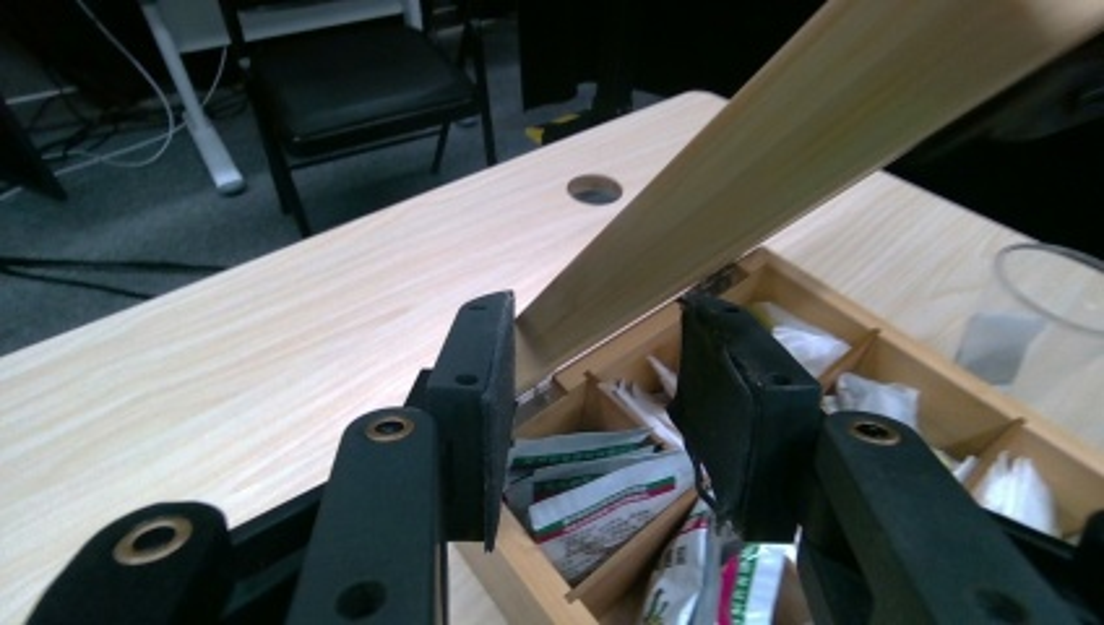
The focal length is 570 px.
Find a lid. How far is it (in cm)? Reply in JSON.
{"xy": [860, 87], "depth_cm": 5.3}
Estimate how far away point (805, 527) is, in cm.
7.5
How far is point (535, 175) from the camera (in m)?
0.517
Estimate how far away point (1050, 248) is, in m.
0.313
